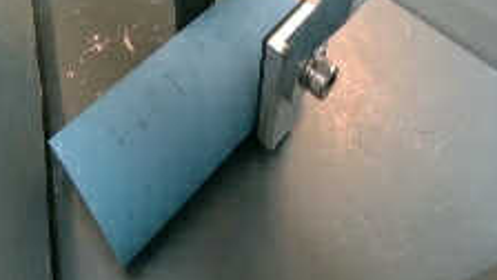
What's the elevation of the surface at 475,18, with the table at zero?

approx. 79 millimetres

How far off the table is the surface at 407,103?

approx. 0 millimetres

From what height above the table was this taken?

approx. 116 millimetres

